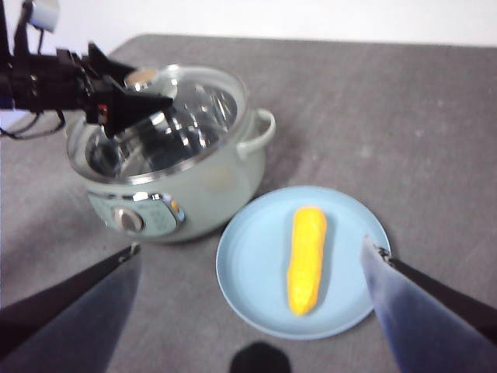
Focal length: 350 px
**Question:** In the wrist camera's frame, what's the left/right, up/down and forward/back translation from the corn at (309,219) to the light-blue plate at (254,250)?
**Answer:** 6.5 cm to the left, 4.2 cm down and 2.6 cm forward.

**Question:** Does the corn measure less than 8 cm in width? Return a boolean.
**Answer:** True

